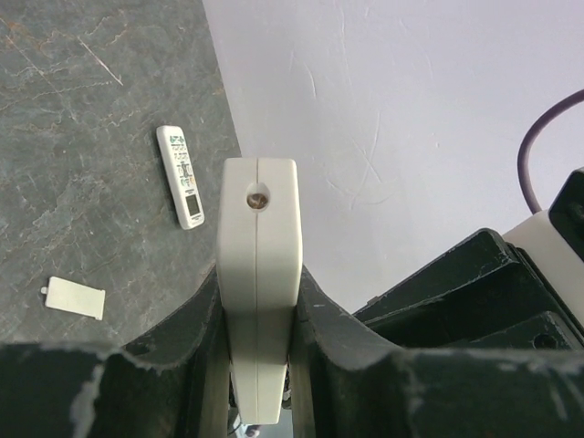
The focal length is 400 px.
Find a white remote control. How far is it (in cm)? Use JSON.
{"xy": [172, 140], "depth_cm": 49.1}
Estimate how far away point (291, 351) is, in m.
0.12
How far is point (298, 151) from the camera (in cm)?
79.8
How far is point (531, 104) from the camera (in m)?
0.68
